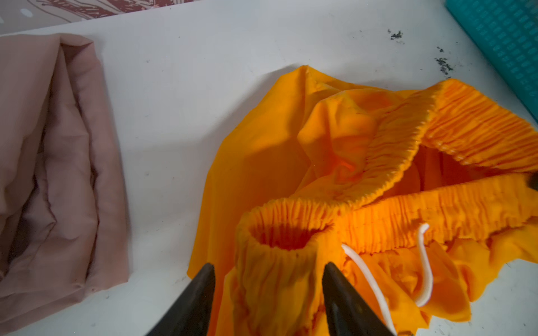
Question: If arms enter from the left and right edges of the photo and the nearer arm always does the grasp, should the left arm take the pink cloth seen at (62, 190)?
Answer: Yes.

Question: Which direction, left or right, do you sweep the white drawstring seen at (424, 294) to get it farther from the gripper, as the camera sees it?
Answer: Right.

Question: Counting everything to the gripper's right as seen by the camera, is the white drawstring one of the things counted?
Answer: Yes.

